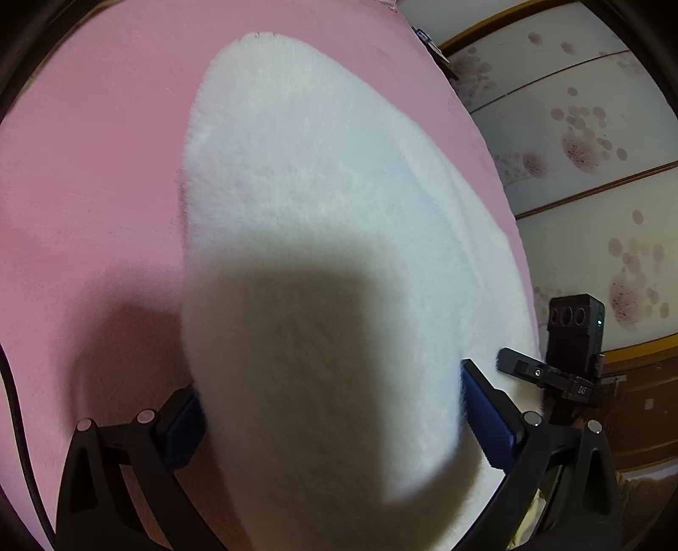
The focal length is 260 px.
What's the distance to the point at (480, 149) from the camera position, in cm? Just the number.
50.8
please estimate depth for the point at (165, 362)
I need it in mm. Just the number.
89
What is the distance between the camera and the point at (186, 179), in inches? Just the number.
4.2
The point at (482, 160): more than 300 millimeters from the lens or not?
Yes
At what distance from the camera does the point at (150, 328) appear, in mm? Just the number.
88
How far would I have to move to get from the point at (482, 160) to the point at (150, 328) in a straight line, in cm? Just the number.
65.1
